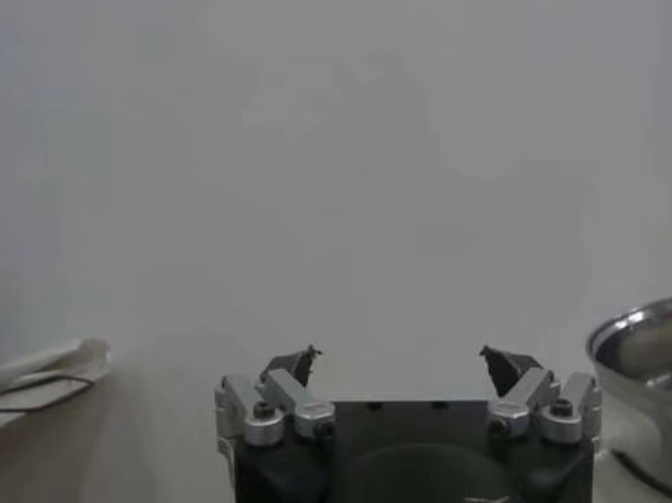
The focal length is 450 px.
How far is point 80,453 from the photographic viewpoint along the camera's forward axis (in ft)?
2.44

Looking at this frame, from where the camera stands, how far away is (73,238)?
0.72m

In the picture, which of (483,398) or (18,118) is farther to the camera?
(18,118)

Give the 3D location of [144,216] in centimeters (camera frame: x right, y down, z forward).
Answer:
(-28.4, -5.2, 69.9)

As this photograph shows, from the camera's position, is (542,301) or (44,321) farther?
(44,321)

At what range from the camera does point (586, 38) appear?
59.4 cm

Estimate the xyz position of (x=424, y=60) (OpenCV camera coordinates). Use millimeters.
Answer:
(127, -270, 628)

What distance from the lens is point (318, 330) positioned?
67.6 cm

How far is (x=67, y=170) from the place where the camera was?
2.338 ft

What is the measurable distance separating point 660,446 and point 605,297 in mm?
404

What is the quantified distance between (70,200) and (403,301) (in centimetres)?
52.5

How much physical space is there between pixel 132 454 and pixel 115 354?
0.531 ft

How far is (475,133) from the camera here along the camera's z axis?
24.59 inches

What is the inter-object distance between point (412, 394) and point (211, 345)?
0.31m

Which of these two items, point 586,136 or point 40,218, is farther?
point 40,218

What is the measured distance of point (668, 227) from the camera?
59.9 centimetres

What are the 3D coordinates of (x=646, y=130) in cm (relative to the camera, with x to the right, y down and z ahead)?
(43.6, -17.0, 59.2)

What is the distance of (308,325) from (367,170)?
0.24 metres

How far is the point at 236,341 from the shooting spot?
2.275ft

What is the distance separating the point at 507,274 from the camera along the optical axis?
63.4 cm

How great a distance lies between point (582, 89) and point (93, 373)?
0.79 metres
